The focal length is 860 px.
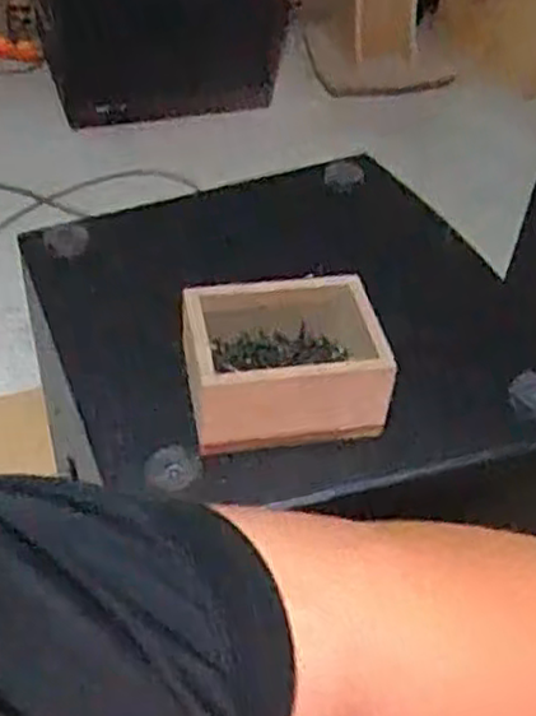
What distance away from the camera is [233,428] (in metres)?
0.617

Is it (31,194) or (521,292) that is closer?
(521,292)

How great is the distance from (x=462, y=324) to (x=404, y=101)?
4.221 ft

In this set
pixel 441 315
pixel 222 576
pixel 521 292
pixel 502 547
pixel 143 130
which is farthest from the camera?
pixel 143 130

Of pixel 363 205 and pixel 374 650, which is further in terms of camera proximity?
pixel 363 205

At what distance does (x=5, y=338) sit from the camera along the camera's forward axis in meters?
1.612

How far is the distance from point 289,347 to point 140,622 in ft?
1.509

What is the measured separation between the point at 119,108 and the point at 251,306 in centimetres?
153.0

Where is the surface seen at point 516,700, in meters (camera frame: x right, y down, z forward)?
(0.085, 0.117, 0.293)

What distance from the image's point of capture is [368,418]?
62.5cm

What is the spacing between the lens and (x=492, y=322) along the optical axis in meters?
0.988

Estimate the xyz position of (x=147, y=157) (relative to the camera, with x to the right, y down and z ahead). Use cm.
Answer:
(-30.7, -50.9, 220.5)

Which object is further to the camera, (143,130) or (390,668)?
(143,130)

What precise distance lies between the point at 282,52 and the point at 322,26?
24.4 cm

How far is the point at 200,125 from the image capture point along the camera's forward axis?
2259 mm

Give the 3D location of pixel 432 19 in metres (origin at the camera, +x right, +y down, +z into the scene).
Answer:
(0.436, -0.897, 2.288)

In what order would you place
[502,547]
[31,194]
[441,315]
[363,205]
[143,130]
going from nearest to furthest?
[502,547] < [363,205] < [441,315] < [31,194] < [143,130]

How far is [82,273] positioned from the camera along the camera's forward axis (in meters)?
0.804

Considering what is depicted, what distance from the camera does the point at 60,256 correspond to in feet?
2.574

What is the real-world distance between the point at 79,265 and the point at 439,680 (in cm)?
60.4

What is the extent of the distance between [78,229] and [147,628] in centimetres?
60.0

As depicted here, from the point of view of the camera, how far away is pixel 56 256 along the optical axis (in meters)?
0.782

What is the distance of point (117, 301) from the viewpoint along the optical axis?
0.831 metres
